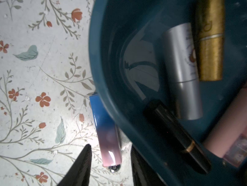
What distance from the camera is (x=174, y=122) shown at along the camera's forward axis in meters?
0.102

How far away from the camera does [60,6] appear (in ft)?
0.324

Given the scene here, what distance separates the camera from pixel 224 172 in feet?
0.429

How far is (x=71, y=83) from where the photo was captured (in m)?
0.111

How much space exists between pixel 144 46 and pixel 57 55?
9.2cm

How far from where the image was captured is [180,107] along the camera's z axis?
0.326ft

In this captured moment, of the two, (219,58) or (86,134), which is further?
(86,134)

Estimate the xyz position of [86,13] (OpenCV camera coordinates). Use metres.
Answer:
(-0.039, -0.076, 0.101)

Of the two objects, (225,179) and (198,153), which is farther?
(225,179)

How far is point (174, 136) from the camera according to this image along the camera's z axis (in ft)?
0.334

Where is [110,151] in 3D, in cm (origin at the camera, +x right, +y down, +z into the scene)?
(-1.3, 5.4, 10.4)

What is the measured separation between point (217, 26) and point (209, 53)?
20mm

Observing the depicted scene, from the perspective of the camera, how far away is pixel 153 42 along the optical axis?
107 millimetres

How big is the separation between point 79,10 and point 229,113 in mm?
176

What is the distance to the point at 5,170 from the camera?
12.1cm

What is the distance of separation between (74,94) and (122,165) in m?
0.099

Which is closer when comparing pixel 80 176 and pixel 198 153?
pixel 80 176
